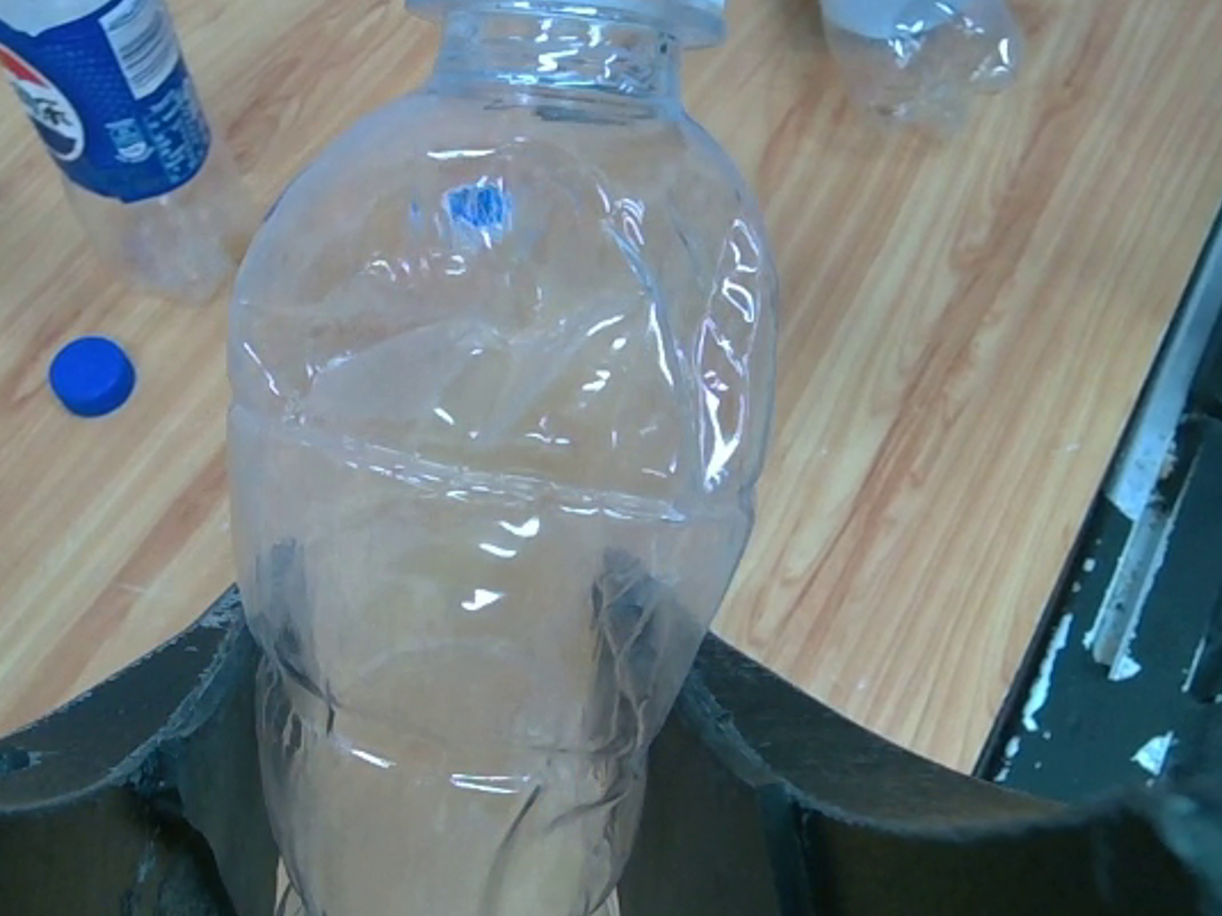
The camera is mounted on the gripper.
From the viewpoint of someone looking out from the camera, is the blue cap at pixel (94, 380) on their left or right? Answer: left
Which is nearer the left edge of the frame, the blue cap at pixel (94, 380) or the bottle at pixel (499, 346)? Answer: the blue cap
